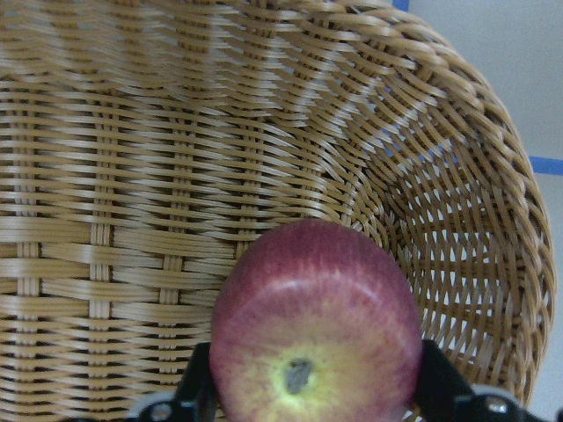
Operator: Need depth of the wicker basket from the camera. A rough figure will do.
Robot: about 19 cm
